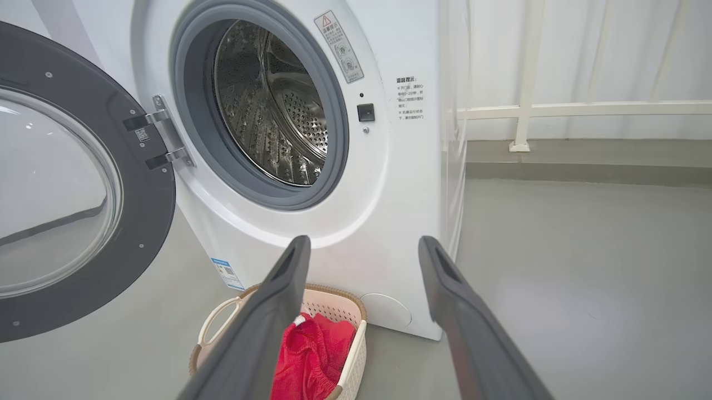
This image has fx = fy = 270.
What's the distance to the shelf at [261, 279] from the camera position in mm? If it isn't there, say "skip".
skip

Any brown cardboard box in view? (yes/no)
No

